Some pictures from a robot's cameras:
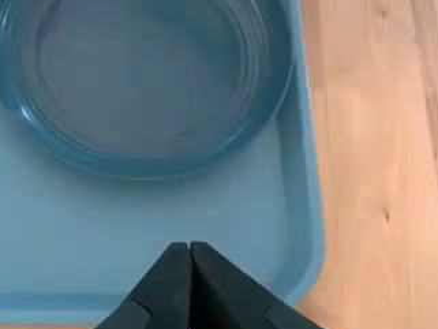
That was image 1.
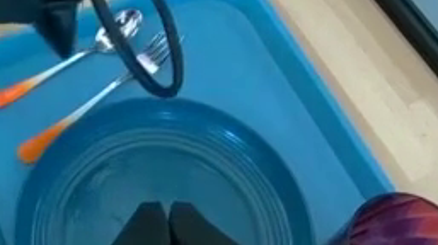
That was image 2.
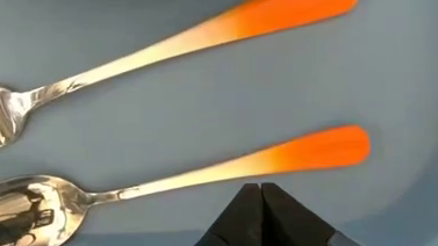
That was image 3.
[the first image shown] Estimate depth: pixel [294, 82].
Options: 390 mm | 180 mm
390 mm

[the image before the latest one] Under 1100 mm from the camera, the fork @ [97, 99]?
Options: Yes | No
Yes

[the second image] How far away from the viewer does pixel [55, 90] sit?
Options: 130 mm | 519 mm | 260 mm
519 mm

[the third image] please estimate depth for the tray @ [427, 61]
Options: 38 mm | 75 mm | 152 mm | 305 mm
152 mm

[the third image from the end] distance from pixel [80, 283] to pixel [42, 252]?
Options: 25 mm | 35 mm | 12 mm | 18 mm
35 mm

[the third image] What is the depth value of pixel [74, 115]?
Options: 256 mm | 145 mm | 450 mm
145 mm

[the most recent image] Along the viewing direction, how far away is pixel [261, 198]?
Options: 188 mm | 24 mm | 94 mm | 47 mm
94 mm

